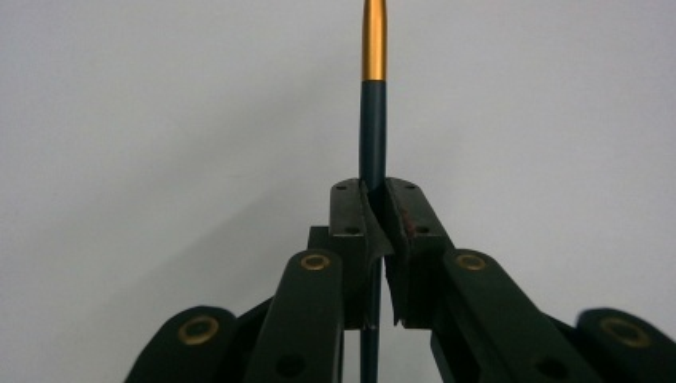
In the depth comparison of the surface at [287, 304] and the dark pen @ [372, 126], the closer one is the surface at [287, 304].
Of the surface at [292, 331] and the surface at [56, 163], the one nearer the lens is the surface at [292, 331].
In the comparison between the surface at [209, 86] and the surface at [308, 291], the closer to the camera is the surface at [308, 291].
From where the picture was taken, the surface at [161, 195] is about 168mm away.
The surface at [137, 299] is at a depth of 157mm.
